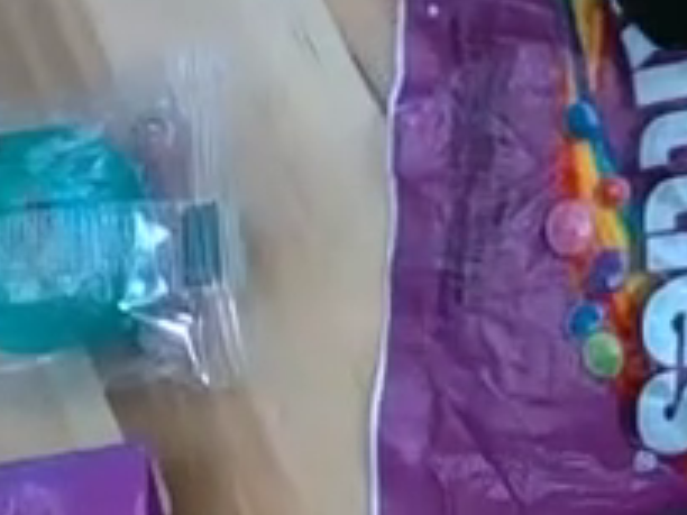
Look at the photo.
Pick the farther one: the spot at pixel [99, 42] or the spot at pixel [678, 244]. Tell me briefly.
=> The spot at pixel [99, 42] is deeper.
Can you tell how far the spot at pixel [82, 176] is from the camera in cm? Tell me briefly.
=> The camera is 13.2 centimetres from the spot at pixel [82, 176].
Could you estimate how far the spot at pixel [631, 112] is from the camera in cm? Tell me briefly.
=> The camera is 11.1 centimetres from the spot at pixel [631, 112].
